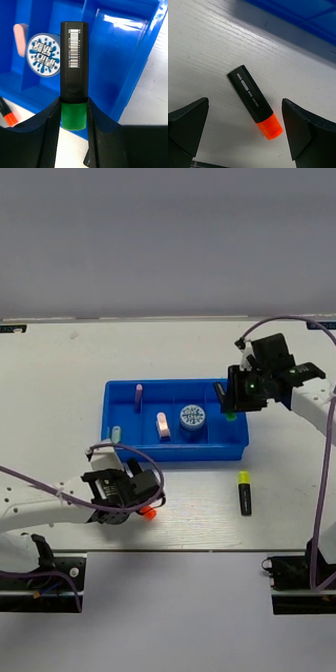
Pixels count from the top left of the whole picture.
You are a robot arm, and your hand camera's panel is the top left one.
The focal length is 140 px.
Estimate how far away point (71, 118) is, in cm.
13.7
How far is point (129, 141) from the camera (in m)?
0.032
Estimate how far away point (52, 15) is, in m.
0.253
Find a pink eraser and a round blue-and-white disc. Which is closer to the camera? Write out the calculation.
Pink eraser: at (20, 37), depth ≈ 24.5 cm
Round blue-and-white disc: at (42, 54), depth ≈ 20.2 cm
Comparison: 20.2 < 24.5
Closer to the camera: round blue-and-white disc
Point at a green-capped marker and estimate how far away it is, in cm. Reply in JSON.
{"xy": [74, 61], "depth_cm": 12.6}
